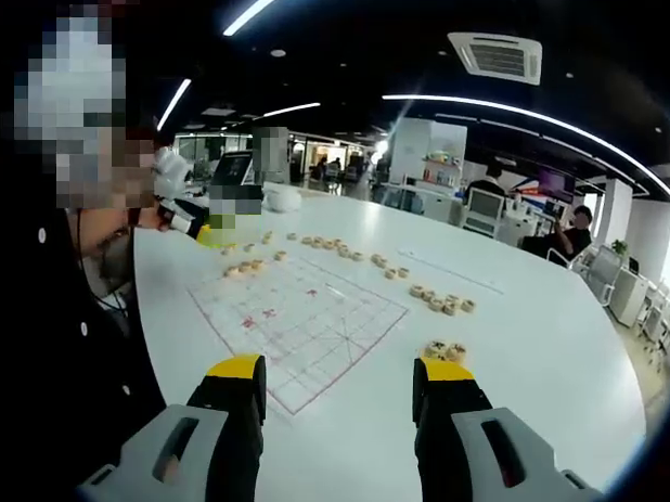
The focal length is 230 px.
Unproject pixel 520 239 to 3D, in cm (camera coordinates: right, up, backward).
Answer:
(226.1, 14.8, -210.9)

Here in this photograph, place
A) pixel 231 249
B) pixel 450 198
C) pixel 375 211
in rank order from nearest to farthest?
1. pixel 231 249
2. pixel 375 211
3. pixel 450 198

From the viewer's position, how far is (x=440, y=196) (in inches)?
116.03

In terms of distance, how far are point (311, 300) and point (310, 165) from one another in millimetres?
5364

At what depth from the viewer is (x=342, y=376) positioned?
218mm

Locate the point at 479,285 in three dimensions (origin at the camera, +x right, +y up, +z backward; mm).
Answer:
(328, -79, -442)

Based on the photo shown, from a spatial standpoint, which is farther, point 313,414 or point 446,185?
point 446,185

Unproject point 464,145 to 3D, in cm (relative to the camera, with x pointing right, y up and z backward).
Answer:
(227.9, 186.8, -326.7)

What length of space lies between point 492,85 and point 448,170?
5.810 feet

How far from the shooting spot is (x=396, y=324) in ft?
1.015

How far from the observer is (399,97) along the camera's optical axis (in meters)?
3.498

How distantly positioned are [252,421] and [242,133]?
6456 mm

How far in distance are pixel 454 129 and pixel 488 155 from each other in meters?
1.761

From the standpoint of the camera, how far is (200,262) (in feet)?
1.367

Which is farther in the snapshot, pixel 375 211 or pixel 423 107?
pixel 423 107

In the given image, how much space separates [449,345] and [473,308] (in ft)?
0.427

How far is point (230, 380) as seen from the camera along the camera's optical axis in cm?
7.7

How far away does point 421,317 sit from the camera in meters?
0.329

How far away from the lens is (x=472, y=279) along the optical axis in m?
0.469

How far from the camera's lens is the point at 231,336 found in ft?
0.823

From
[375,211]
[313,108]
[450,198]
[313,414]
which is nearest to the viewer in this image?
[313,414]

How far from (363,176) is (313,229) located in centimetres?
471.6

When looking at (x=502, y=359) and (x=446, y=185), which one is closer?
(x=502, y=359)
